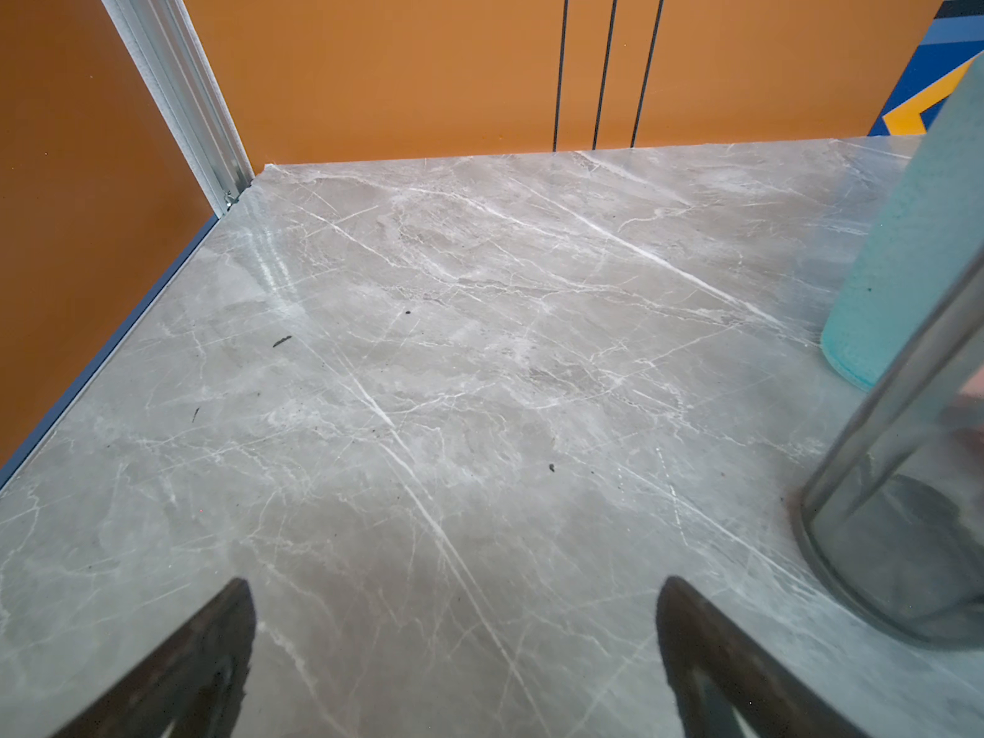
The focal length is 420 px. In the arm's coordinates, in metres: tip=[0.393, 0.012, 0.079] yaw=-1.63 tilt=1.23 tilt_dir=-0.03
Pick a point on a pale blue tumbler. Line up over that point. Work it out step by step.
Pale blue tumbler: pixel (903, 262)
Going straight down, the gripper lands at: (472, 663)
Error right in the picture ≈ 0.178 m
Error up in the picture ≈ 0.114 m
Picture right, in the arm's axes = (cos(yaw), sin(yaw)) = (cos(-1.63), sin(-1.63)) = (-0.059, -0.998)
Picture up, in the arm's axes = (-sin(yaw), cos(yaw)) = (0.998, -0.059)
Move = error right × picture right + error up × picture up = 0.178 × (-0.059, -0.998) + 0.114 × (0.998, -0.059) = (0.103, -0.184) m
Target = tip + move = (0.393, 0.012) + (0.103, -0.184) = (0.496, -0.172) m
Length of the move = √(0.103² + (-0.184)²) = 0.211 m
Lined up already (within 0.02 m)? 0.211 ≥ 0.02, so no
